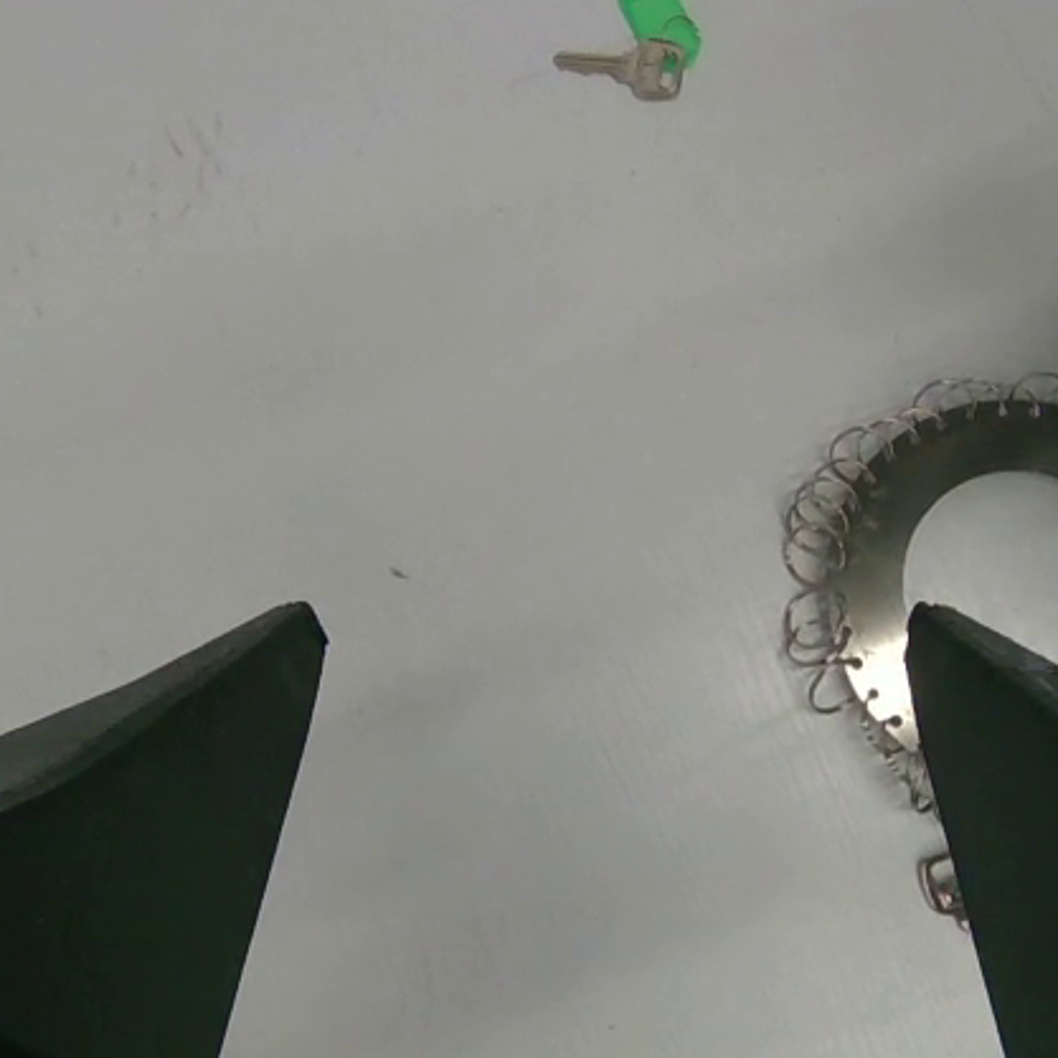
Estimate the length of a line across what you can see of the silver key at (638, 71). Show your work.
True span ≈ 4.9 cm
Endpoints: (561, 71), (681, 71)
Span in the image = 681 - 561 = 120 px
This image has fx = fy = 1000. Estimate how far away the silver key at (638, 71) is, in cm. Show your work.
Depth = focal length * true span / span in the image = 1000 * 4.9 / 120 = 40.8 cm
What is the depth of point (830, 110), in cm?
39.4
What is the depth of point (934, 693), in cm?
13.7
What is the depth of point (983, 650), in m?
0.12
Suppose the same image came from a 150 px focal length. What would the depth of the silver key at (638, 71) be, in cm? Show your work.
Depth = focal length * true span / span in the image = 150 * 4.9 / 120 = 6.1 cm
